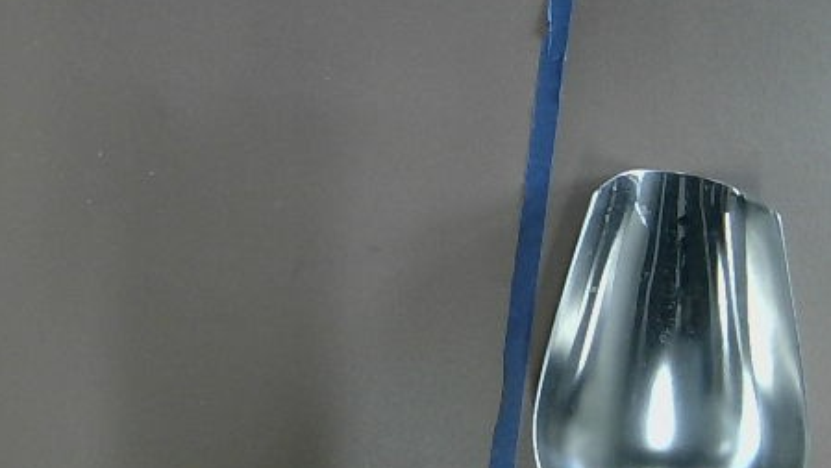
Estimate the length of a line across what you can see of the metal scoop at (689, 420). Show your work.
Real size: about 9.9 cm
Edges: (535, 420), (804, 420)
Size in the image = 804 - 535 = 269 px
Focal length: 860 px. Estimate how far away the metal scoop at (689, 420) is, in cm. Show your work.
Depth = focal length * real size / size in the image = 860 * 9.9 / 269 = 31.7 cm
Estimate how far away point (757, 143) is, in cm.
34.0
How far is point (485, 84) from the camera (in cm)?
34.6
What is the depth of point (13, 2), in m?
0.36
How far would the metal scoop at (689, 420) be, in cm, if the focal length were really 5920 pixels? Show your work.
Depth = focal length * real size / size in the image = 5920 * 9.9 / 269 = 217.9 cm
